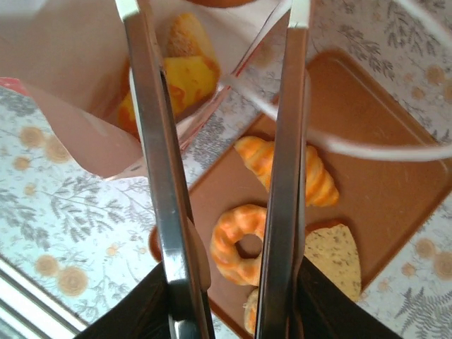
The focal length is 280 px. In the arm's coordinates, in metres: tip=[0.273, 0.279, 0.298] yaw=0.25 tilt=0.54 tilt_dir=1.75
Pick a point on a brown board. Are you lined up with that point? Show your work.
Brown board: pixel (388, 199)
Going straight down, the gripper lands at: (222, 209)
Gap right in the picture ~ 0.235 m
Gap up in the picture ~ 0.010 m
Picture right, in the arm's axes = (cos(yaw), sin(yaw)) = (cos(0.25), sin(0.25)) = (0.969, 0.247)
Picture up, in the arm's axes = (-sin(yaw), cos(yaw)) = (-0.247, 0.969)
Move = gap right * picture right + gap up * picture up = 0.235 * (0.969, 0.247) + 0.010 * (-0.247, 0.969) = (0.225, 0.068) m
Goal = tip + move = (0.273, 0.279) + (0.225, 0.068) = (0.498, 0.347) m
Length of the move = sqrt(0.225**2 + 0.068**2) = 0.235 m
Lined up (within 0.02 m)? 0.235 >= 0.02, so no
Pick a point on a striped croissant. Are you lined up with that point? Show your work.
Striped croissant: pixel (256, 151)
Going straight down, the gripper lands at: (222, 209)
Gap right in the picture ~ 0.044 m
Gap up in the picture ~ 0.074 m
Picture right, in the arm's axes = (cos(yaw), sin(yaw)) = (cos(0.25), sin(0.25)) = (0.969, 0.247)
Picture up, in the arm's axes = (-sin(yaw), cos(yaw)) = (-0.247, 0.969)
Move = gap right * picture right + gap up * picture up = 0.044 * (0.969, 0.247) + 0.074 * (-0.247, 0.969) = (0.024, 0.083) m
Goal = tip + move = (0.273, 0.279) + (0.024, 0.083) = (0.297, 0.362) m
Length of the move = sqrt(0.024**2 + 0.083**2) = 0.086 m
Lined up (within 0.02 m)? 0.086 >= 0.02, so no
